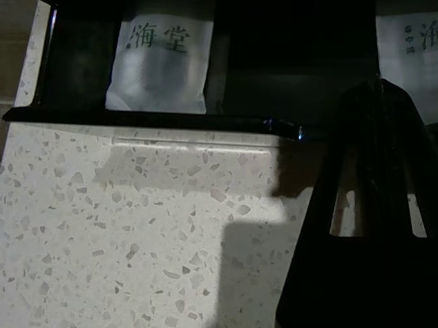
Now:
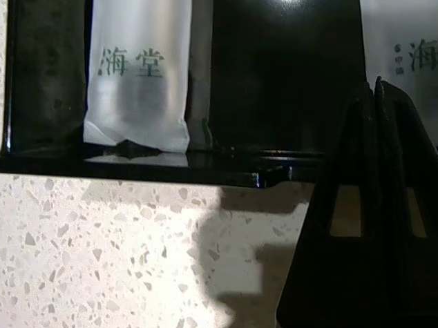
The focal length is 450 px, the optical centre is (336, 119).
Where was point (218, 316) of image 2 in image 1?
out of view
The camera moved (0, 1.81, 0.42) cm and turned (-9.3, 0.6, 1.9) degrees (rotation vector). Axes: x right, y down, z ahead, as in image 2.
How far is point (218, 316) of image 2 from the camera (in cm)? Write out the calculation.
Match in image 1: out of view, so can't triangulate
Depth ≈ 16.7 cm
